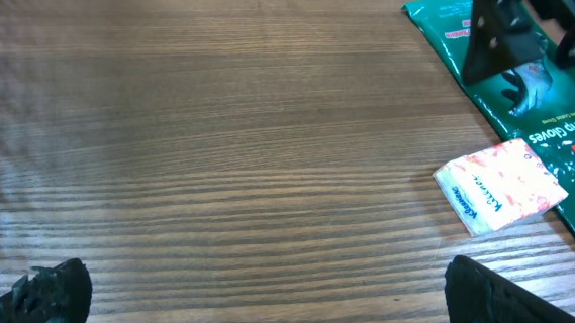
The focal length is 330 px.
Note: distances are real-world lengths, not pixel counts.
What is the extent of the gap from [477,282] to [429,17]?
0.341 meters

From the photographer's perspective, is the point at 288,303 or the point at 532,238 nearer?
the point at 288,303

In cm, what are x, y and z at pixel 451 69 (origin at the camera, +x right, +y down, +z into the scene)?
(16.0, -9.0, 32.4)

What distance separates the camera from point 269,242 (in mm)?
219

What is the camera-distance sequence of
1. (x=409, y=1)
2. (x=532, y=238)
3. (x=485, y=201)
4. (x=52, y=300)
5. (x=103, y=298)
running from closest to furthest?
(x=52, y=300) → (x=103, y=298) → (x=485, y=201) → (x=532, y=238) → (x=409, y=1)

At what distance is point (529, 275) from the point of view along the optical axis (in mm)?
236

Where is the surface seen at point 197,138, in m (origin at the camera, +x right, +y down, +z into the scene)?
(-0.069, -0.017, 0.248)

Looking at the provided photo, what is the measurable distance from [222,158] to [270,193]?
44 mm

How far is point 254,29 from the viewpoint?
31.5cm

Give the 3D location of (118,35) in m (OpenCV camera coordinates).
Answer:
(-0.151, -0.113, 0.286)

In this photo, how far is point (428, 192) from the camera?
0.257 m

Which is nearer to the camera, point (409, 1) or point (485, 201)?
point (485, 201)

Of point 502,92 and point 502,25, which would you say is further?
point 502,92

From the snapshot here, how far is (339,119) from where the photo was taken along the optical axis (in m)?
0.277

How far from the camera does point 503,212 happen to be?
0.228m

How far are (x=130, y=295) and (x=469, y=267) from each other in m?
0.183

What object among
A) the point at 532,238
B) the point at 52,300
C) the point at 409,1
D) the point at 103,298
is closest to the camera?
the point at 52,300

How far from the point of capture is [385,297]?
214mm

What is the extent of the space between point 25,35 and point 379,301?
0.351 m

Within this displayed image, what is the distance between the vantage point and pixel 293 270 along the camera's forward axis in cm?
21.3

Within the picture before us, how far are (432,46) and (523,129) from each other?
4.70 inches

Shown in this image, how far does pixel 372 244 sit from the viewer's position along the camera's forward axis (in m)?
0.229

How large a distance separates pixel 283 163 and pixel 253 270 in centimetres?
8.2
